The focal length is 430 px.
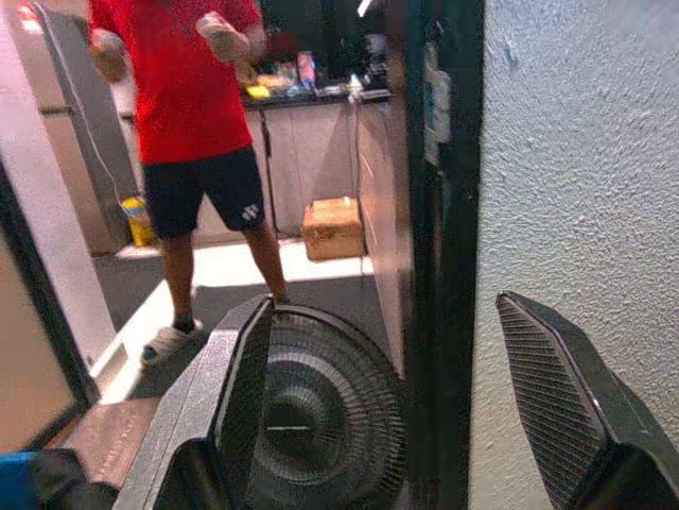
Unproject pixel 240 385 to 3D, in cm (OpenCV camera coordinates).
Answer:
(-1.8, 2.5, 8.0)

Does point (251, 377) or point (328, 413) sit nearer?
point (251, 377)

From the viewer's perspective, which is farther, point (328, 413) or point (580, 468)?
point (328, 413)

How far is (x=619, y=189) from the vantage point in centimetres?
24.5

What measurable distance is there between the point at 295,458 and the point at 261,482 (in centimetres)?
6.3

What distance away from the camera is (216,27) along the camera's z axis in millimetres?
1091

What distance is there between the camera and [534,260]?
0.262 m

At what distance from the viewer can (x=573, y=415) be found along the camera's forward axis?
0.244ft

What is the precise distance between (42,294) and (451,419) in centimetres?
123.0

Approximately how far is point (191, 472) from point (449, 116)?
0.700 feet

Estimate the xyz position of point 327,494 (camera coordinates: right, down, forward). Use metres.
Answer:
(-0.016, 0.332, 0.586)

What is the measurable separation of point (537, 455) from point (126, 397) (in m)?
1.486

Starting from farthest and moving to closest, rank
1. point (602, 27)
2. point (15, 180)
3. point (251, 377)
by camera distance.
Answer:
point (15, 180)
point (602, 27)
point (251, 377)

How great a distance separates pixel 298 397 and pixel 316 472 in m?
0.110

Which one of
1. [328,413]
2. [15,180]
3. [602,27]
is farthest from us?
[15,180]

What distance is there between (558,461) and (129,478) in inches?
2.88

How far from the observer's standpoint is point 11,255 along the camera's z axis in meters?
1.096

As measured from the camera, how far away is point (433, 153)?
24.8cm

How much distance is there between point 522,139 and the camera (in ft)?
0.760

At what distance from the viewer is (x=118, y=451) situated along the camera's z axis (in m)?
1.146

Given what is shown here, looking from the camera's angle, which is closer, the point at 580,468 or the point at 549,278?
the point at 580,468

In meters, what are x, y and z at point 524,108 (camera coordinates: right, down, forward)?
(0.097, -0.075, 0.224)

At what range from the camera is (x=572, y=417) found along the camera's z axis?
0.245 ft
